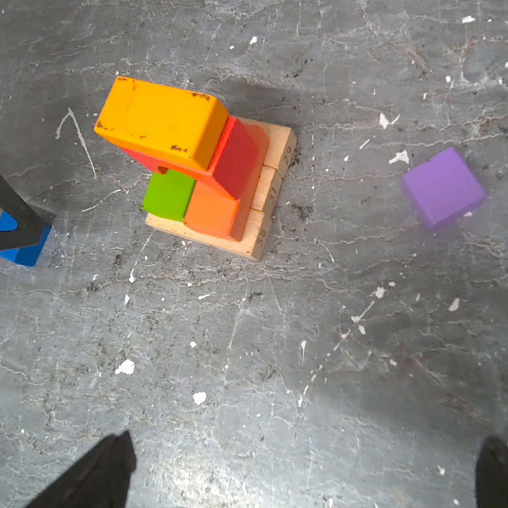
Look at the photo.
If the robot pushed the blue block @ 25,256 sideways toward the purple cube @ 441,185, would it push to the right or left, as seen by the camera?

right

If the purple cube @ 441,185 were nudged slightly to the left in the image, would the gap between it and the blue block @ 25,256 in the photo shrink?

yes

